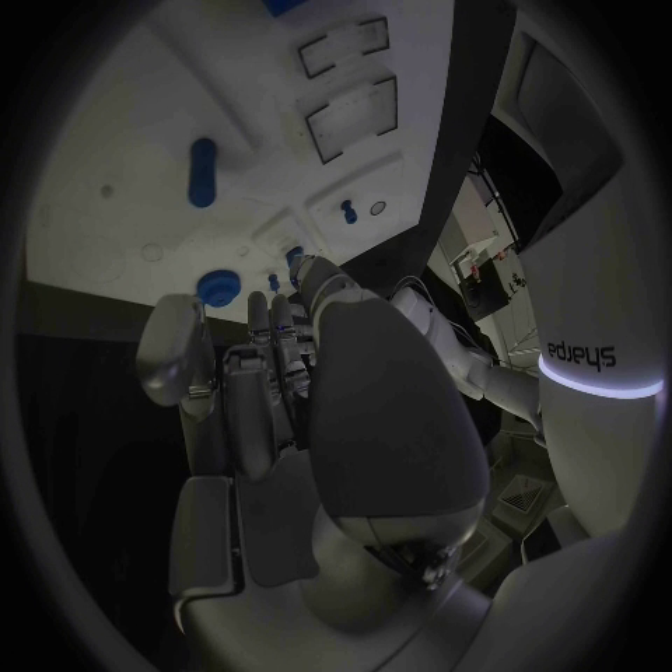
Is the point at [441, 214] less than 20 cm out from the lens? no
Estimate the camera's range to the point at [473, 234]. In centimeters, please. around 105.2 cm
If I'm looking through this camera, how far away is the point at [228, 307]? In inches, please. around 11.3 in
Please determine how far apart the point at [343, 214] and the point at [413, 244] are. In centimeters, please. around 22.2 cm
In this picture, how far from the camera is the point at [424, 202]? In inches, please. around 9.5 in
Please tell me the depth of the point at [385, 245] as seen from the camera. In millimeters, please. around 321 mm
